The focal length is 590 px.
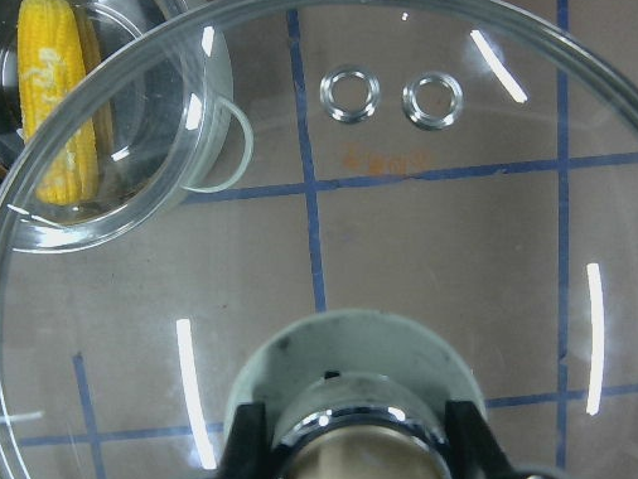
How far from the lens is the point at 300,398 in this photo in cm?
14.5

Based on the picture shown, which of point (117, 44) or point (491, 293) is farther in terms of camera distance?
point (491, 293)

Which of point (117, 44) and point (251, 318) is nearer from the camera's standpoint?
point (117, 44)

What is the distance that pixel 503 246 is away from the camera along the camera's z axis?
21.90 inches

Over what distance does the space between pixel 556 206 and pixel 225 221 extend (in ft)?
1.06

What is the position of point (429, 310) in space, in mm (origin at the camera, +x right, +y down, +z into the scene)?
(107, 69, 570)

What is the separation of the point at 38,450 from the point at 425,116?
0.502 feet

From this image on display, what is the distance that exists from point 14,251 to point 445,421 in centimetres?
12.1

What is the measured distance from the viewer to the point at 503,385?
590mm

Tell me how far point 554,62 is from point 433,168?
396 mm

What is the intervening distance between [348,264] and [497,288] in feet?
0.47

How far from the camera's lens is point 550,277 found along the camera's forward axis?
1.852ft

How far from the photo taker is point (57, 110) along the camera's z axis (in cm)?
15.7

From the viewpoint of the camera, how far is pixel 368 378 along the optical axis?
147 millimetres

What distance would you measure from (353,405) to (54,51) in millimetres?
394

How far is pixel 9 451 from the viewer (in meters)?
0.16

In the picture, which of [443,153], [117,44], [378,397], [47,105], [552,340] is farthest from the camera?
[552,340]

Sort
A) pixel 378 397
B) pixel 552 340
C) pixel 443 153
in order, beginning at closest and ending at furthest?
pixel 378 397 → pixel 443 153 → pixel 552 340

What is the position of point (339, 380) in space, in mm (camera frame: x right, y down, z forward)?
(5, 35, 147)

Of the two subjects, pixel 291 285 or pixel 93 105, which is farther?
pixel 291 285

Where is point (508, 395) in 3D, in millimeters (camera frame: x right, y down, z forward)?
(189, 156, 593)

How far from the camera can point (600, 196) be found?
545mm

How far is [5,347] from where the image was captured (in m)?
0.16
